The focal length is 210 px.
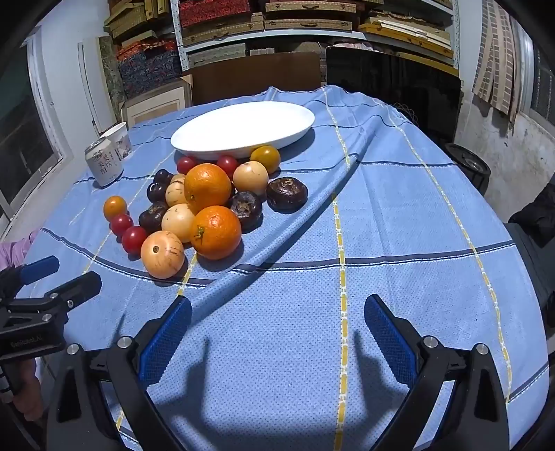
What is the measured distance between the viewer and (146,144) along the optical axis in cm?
43.8

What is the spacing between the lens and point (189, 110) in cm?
60.0

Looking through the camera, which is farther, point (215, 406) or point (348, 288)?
point (348, 288)

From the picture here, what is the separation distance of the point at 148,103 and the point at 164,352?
165.5 centimetres

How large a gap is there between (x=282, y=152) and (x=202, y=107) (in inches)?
18.20

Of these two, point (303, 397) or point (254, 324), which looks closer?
point (303, 397)

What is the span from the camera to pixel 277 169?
27.9 cm

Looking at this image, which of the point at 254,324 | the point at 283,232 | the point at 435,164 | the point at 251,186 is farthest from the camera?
the point at 435,164

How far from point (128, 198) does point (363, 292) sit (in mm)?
339

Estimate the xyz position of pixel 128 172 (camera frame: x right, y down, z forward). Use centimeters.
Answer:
(-29.4, -10.8, 34.0)

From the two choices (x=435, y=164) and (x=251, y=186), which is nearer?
(x=251, y=186)

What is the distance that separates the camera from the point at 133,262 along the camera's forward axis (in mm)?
190

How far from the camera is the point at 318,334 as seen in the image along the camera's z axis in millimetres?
133

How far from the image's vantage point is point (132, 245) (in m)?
0.183

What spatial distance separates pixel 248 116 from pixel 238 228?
1.134 ft

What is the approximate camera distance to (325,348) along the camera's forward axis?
125 mm

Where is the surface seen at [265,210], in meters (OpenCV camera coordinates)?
(-0.012, -0.016, 0.226)

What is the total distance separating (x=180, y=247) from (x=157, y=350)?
0.381 feet

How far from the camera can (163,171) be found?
0.253 meters

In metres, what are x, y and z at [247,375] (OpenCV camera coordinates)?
(-0.020, 0.099, 0.115)

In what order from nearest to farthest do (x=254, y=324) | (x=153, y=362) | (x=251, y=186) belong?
(x=153, y=362), (x=254, y=324), (x=251, y=186)

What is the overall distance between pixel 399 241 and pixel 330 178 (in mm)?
104

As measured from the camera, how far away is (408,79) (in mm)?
1603
